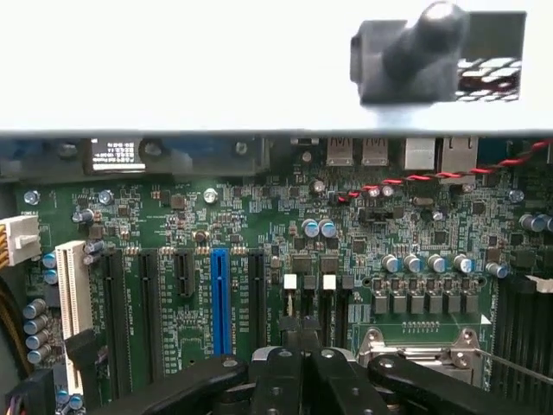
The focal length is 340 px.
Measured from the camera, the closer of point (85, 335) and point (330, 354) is point (330, 354).
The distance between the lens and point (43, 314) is 198 millimetres.
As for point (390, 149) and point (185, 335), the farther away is point (185, 335).
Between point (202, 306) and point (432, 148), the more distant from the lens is point (202, 306).
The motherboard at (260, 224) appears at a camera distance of 192 millimetres.
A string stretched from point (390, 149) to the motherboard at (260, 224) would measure 80 millimetres.
